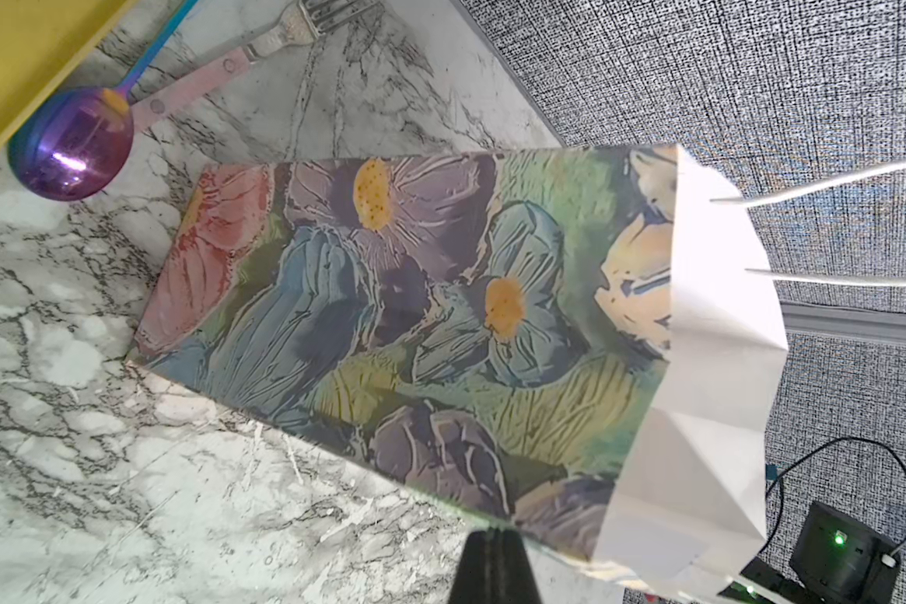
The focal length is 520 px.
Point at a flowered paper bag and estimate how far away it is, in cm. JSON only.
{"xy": [439, 313], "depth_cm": 15.9}
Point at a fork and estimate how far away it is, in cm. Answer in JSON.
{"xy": [320, 12], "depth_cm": 35.0}
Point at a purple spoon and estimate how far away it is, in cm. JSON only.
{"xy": [71, 144], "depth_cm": 23.7}
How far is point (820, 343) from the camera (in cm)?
87.5
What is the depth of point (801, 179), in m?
0.597
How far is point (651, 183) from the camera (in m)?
0.133
